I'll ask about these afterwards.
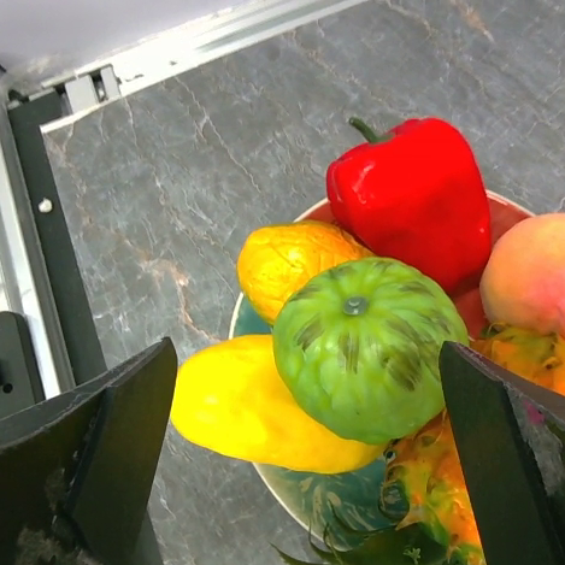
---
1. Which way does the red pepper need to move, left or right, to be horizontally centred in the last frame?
Left
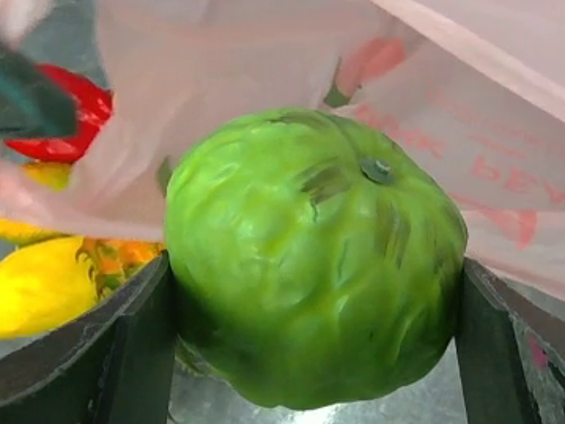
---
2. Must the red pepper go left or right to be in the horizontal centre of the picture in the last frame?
Right
